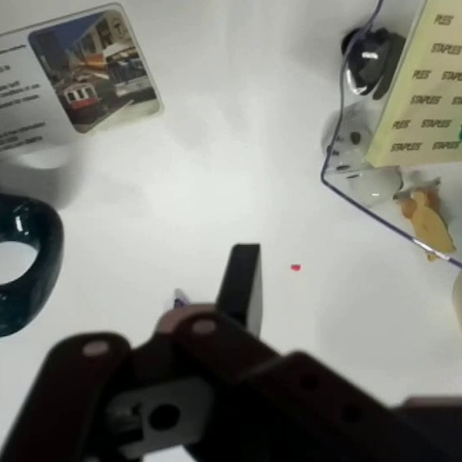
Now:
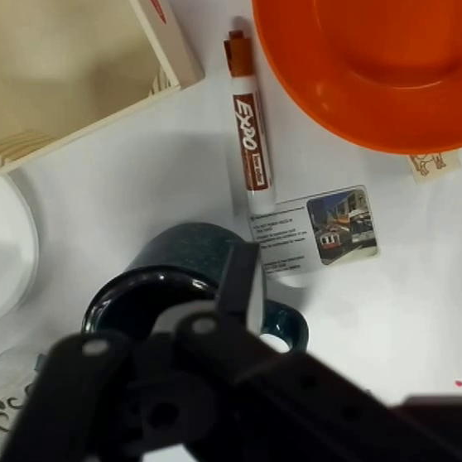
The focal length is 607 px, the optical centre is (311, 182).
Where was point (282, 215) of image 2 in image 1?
out of view
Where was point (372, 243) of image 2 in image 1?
[148, 94]
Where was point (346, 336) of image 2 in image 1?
[132, 229]
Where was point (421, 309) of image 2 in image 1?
[235, 182]
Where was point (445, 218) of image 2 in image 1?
[254, 50]
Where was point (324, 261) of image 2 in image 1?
[78, 127]
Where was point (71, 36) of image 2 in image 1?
out of view
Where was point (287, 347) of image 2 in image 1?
[37, 258]
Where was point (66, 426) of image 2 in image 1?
on the gripper
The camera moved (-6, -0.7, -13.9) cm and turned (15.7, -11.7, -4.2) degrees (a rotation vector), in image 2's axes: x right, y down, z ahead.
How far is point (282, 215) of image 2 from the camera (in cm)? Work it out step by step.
Match in image 1: out of view, so can't triangulate
Estimated depth ≈ 43.0 cm
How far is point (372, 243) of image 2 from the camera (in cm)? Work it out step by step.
Match in image 1: (148, 94)
Lens distortion: small
Corrected for the turn = (148, 94) rotated by (-15.7, 11.7, 4.2) degrees = (277, 255)
Disparity in x = 277 - 372 = -95 px
Pixels from centre = 277 - 311 = -34 px
Depth = (focal length × move right - pixels from centre × move ahead) / disparity = (607 × (-6) - (-34) × (-13.9)) / (-95) = (-3642 - 472.6) / (-95) = -4114.6 / (-95) = 43.3 cm
